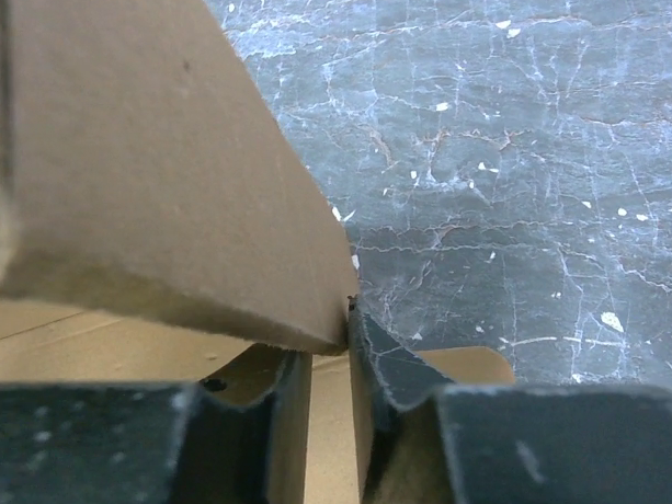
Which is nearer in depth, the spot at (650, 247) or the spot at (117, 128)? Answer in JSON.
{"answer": "spot at (117, 128)"}
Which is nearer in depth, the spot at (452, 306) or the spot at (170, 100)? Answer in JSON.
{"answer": "spot at (170, 100)"}
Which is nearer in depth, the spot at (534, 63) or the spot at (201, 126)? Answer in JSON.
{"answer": "spot at (201, 126)"}
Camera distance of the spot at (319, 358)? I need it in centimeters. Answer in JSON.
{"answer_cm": 19.2}
